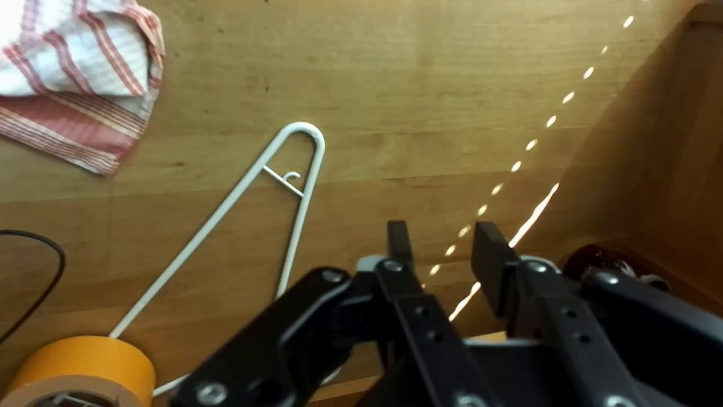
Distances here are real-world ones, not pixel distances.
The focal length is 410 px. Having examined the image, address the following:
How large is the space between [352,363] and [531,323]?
436mm

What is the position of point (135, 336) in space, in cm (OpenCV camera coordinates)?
(-22.4, 12.9, 40.9)

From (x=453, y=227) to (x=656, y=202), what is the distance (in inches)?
10.27

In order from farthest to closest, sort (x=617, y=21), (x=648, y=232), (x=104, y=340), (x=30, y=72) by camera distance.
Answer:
(x=648, y=232) → (x=617, y=21) → (x=104, y=340) → (x=30, y=72)

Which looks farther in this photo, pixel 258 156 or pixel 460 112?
pixel 460 112

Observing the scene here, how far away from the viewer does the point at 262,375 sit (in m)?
0.084

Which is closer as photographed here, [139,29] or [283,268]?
[139,29]

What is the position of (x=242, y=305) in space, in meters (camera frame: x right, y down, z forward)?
(-0.126, 0.104, 0.429)

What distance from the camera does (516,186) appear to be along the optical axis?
0.465m

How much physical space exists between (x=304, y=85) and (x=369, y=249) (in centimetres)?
18.4

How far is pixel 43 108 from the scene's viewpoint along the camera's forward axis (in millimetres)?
300

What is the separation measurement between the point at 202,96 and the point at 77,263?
0.186m

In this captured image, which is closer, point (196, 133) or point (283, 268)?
point (196, 133)

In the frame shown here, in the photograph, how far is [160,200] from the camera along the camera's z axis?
360 mm

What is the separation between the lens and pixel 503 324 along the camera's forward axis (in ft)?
1.832

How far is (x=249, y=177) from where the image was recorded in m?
0.369

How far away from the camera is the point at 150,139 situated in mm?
337

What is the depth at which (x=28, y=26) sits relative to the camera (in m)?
0.272

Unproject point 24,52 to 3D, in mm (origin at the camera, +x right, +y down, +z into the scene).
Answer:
(-223, -101, 273)

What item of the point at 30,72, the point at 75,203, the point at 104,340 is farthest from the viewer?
the point at 104,340

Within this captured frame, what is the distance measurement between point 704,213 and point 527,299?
1.557 ft

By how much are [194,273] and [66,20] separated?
228 mm

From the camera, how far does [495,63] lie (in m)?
0.396
